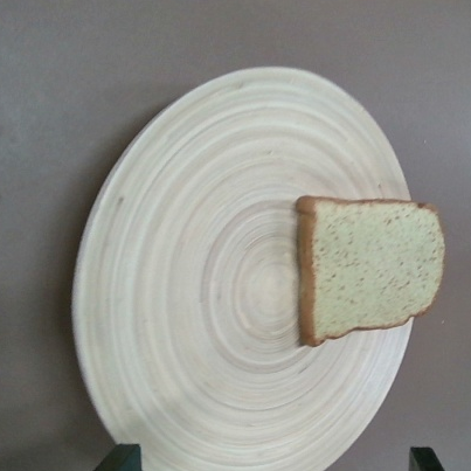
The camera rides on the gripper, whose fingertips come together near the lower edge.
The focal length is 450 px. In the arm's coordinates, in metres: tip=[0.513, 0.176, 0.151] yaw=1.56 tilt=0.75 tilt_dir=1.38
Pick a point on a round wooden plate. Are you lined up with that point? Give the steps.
Round wooden plate: at (196, 304)
Spot straight below the gripper: (136, 363)
Gap right in the image ~ 0.049 m
Gap up in the image ~ 0.023 m
Image right, in the arm's axes = (cos(yaw), sin(yaw)) = (cos(1.56), sin(1.56)) = (0.011, 1.000)
Image up, in the arm's axes = (-sin(yaw), cos(yaw)) = (-1.000, 0.011)
Move = gap right * image right + gap up * image up = 0.049 * (0.011, 1.000) + 0.023 * (-1.000, 0.011) = (-0.022, 0.049) m
New position = tip + move = (0.513, 0.176) + (-0.022, 0.049) = (0.491, 0.225) m
Length of the move = sqrt((-0.022)**2 + 0.049**2) = 0.054 m
Lined up (within 0.02 m)? 0.054 >= 0.02, so no
